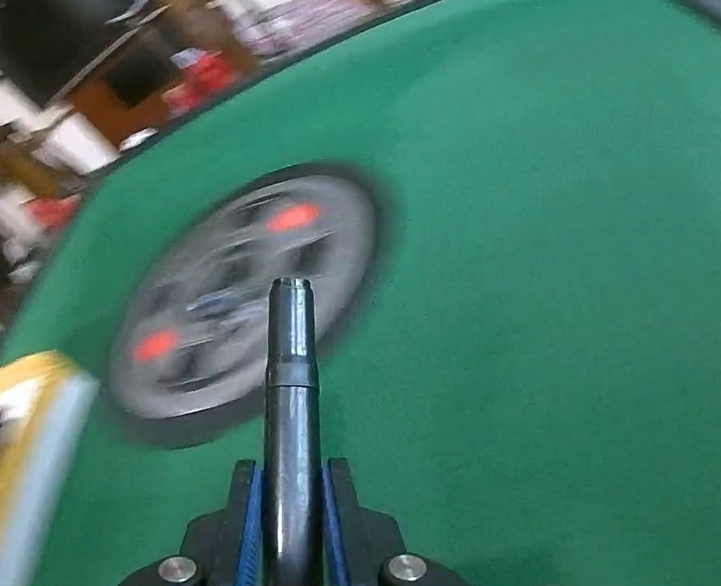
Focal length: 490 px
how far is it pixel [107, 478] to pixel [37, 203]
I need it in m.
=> 2.737 m
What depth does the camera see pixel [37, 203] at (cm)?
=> 230.2 cm
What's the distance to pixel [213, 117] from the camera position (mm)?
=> 580 mm
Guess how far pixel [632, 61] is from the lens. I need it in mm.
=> 256 mm
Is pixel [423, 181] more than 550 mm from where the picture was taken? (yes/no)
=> no
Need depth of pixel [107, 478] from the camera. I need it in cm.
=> 23.4 cm
